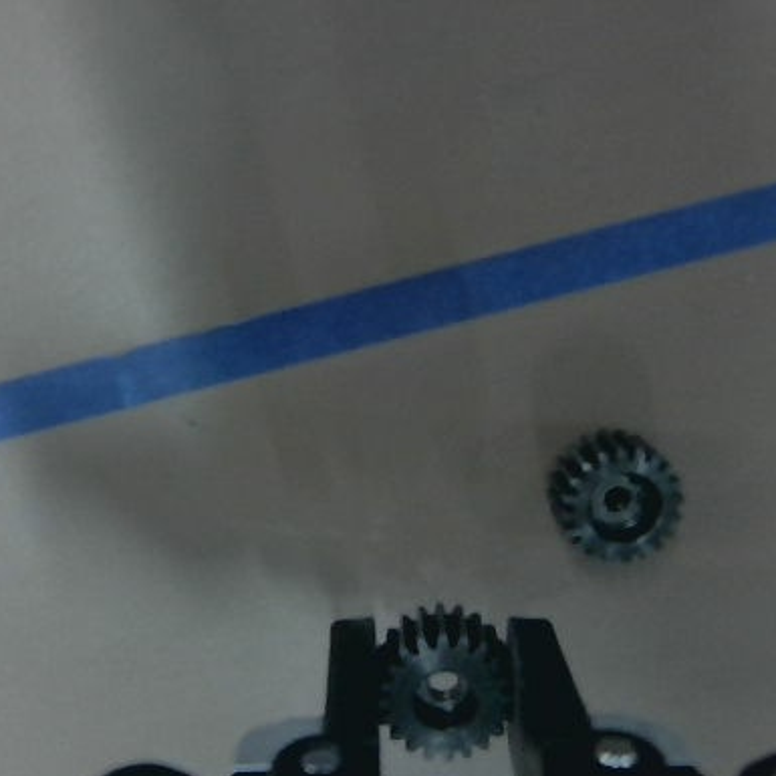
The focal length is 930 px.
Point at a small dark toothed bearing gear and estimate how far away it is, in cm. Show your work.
Position in the image: (615, 490)
Edge pixels: (567, 449), (661, 544)
Size in the image = sqrt((661 - 567)^2 + (544 - 449)^2) = 134 px
True size: about 2.4 cm
Depth = focal length * true size / size in the image = 930 * 2.4 / 134 = 16.7 cm
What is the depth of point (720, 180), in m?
0.161
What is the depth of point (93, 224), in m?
0.155
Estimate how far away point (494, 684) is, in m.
0.137
